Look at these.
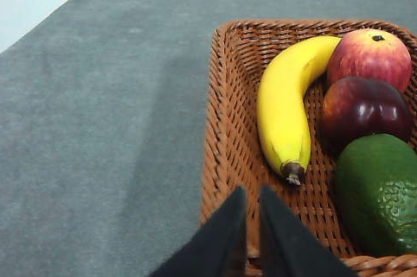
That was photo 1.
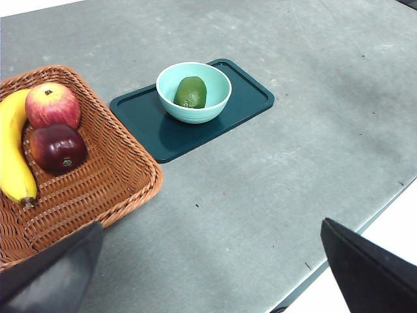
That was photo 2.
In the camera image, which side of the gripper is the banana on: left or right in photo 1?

Right

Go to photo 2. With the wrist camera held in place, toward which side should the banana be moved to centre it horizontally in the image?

Right

